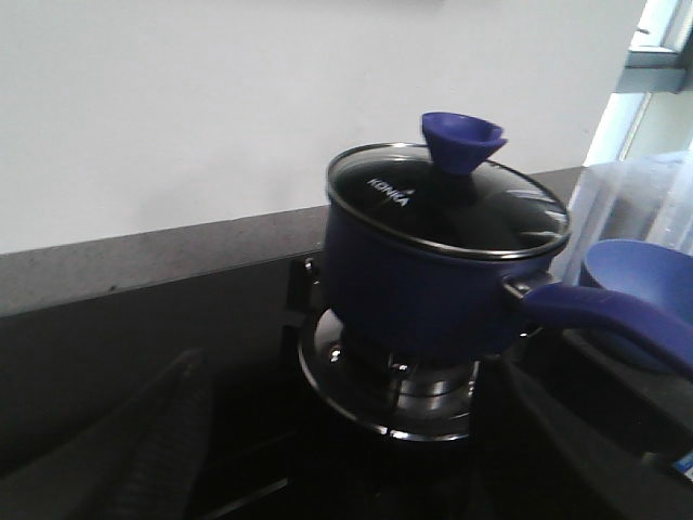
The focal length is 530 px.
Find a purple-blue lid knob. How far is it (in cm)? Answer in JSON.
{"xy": [460, 141], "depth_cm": 32.6}
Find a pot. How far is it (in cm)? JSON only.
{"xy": [444, 238], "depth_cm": 30.1}
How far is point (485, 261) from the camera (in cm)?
29.6
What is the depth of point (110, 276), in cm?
47.3
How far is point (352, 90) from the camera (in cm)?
59.0
